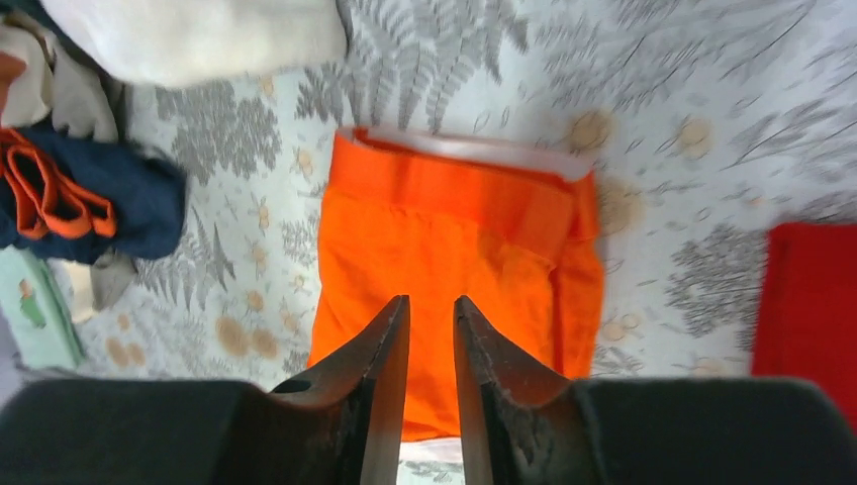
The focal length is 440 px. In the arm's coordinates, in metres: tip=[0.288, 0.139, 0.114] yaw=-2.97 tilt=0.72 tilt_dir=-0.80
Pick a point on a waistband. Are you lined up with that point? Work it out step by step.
Waistband: pixel (507, 186)
Spot straight below the gripper: (507, 238)
Gap right in the picture: about -0.002 m
Gap up in the picture: about 0.026 m
Picture right, in the arm's axes = (cos(yaw), sin(yaw)) = (cos(-2.97), sin(-2.97)) = (-0.985, -0.171)
Picture up, in the arm's axes = (-sin(yaw), cos(yaw)) = (0.171, -0.985)
Move = gap right * picture right + gap up * picture up = -0.002 * (-0.985, -0.171) + 0.026 * (0.171, -0.985) = (0.006, -0.025) m
Goal = tip + move = (0.288, 0.139) + (0.006, -0.025) = (0.294, 0.114) m
Length of the move = sqrt(0.006^2 + (-0.025)^2) = 0.026 m
Lined up (within 0.02 m)? 0.026 >= 0.02, so no
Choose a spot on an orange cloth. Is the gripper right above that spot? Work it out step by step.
Orange cloth: pixel (448, 227)
Spot straight below the gripper: (507, 238)
Gap right in the picture: about -0.036 m
Gap up in the picture: about 0.000 m
Picture right, in the arm's axes = (cos(yaw), sin(yaw)) = (cos(-2.97), sin(-2.97)) = (-0.985, -0.171)
Picture up, in the arm's axes = (-sin(yaw), cos(yaw)) = (0.171, -0.985)
Move = gap right * picture right + gap up * picture up = -0.036 * (-0.985, -0.171) + 0.000 * (0.171, -0.985) = (0.035, 0.006) m
Goal = tip + move = (0.288, 0.139) + (0.035, 0.006) = (0.323, 0.145) m
Length of the move = sqrt(0.035^2 + 0.006^2) = 0.036 m
Lined up (within 0.02 m)? 0.036 >= 0.02, so no
